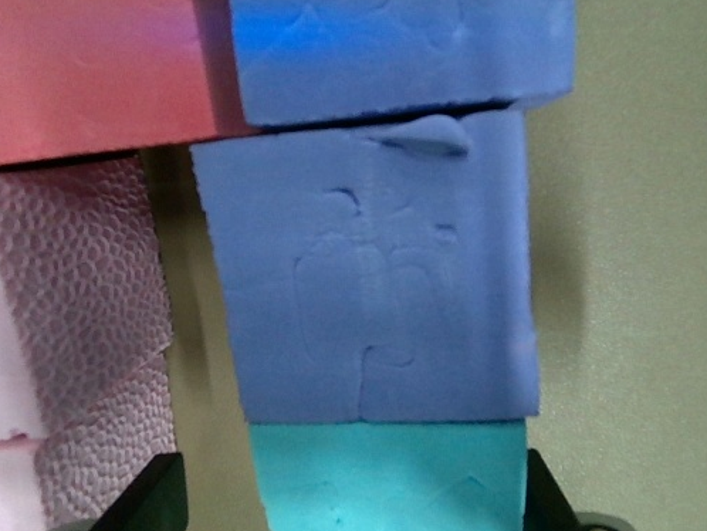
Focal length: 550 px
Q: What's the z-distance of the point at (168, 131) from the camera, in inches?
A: Looks like 4.1 inches.
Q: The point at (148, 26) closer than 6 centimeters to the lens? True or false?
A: False
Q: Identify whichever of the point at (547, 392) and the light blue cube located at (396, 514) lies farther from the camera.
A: Looks like the point at (547, 392).
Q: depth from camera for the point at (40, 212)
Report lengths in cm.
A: 12.7 centimeters.
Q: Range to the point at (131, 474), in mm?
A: The point at (131, 474) sits about 165 millimeters away.
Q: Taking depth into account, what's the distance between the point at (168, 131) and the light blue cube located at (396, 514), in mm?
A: roughly 90 millimeters
